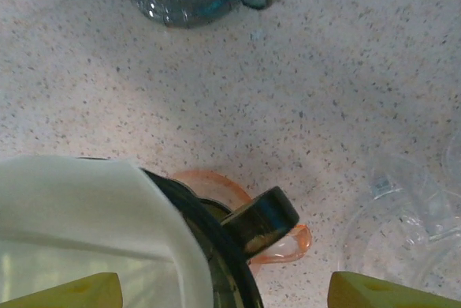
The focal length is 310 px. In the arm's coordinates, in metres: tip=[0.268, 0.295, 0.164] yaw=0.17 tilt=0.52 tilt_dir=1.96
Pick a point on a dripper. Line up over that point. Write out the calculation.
Dripper: at (231, 293)
Going straight down, the gripper lands at: (224, 287)
Gap right in the picture ≈ 0.002 m
Gap up in the picture ≈ 0.001 m
Picture right, in the arm's axes = (cos(yaw), sin(yaw)) = (cos(0.17), sin(0.17)) = (0.986, 0.169)
Picture up, in the arm's axes = (-sin(yaw), cos(yaw)) = (-0.169, 0.986)
Move = gap right × picture right + gap up × picture up = 0.002 × (0.986, 0.169) + 0.001 × (-0.169, 0.986) = (0.002, 0.001) m
Goal = tip + move = (0.268, 0.295) + (0.002, 0.001) = (0.270, 0.296) m
Length of the move = √(0.002² + 0.001²) = 0.002 m
Lined up before the move (within 0.02 m)? 0.002 < 0.02, so yes
